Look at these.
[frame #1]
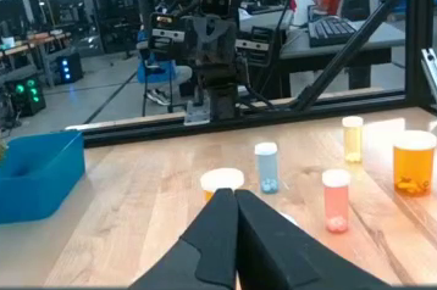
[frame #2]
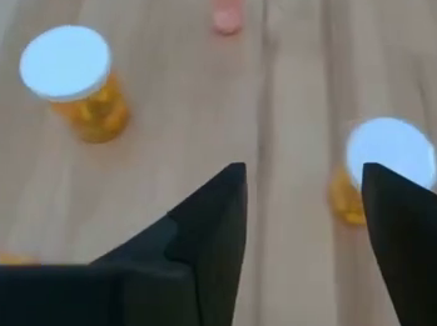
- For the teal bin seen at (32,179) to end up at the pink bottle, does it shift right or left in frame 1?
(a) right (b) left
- (a)
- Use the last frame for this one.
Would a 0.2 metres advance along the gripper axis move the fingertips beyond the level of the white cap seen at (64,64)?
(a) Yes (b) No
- (a)
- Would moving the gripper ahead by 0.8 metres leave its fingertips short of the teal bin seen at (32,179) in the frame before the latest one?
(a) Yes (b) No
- (b)
